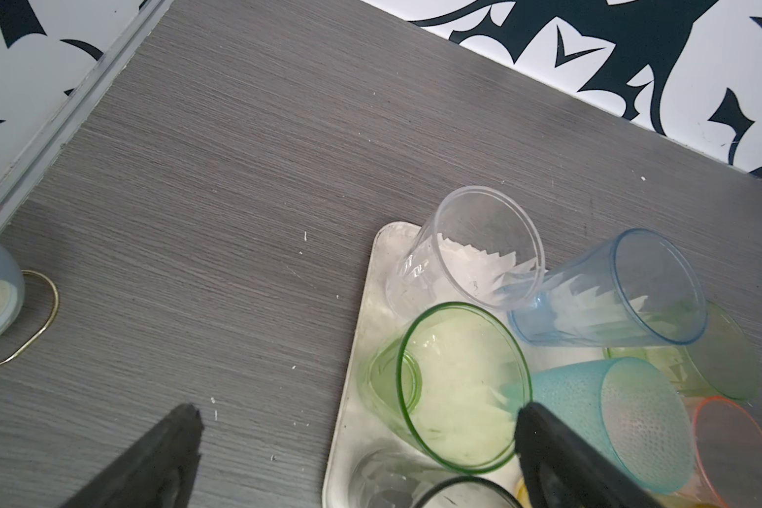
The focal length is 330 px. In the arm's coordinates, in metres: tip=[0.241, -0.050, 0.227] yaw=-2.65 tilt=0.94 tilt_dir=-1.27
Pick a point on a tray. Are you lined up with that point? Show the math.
Tray: at (361, 434)
Where the gripper would land if it went straight down: (290, 411)
Gap right in the picture: about 0.063 m
Gap up in the picture: about -0.017 m
Picture right, in the arm's axes = (cos(yaw), sin(yaw)) = (cos(-2.65), sin(-2.65)) = (-0.882, -0.472)
Picture up, in the arm's axes = (-sin(yaw), cos(yaw)) = (0.472, -0.882)
Move = gap right * picture right + gap up * picture up = 0.063 * (-0.882, -0.472) + (-0.017) * (0.472, -0.882) = (-0.064, -0.015) m
Goal = tip + move = (0.241, -0.050) + (-0.064, -0.015) = (0.177, -0.065) m
Length of the move = sqrt((-0.064)^2 + (-0.015)^2) = 0.066 m
Lined up (within 0.02 m)? 0.066 >= 0.02, so no
